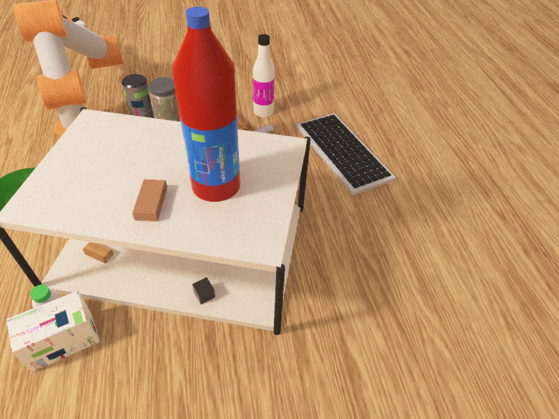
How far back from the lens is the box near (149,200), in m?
0.734 m
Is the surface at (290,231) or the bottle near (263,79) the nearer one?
the surface at (290,231)
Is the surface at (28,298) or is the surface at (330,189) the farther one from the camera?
the surface at (330,189)
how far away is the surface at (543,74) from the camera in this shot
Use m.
1.502 m
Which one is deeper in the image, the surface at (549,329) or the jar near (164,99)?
the jar near (164,99)
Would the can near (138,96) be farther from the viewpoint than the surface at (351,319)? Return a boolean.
true
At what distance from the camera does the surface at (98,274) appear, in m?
0.892 m
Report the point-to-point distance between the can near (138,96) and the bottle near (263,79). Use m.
0.343 m
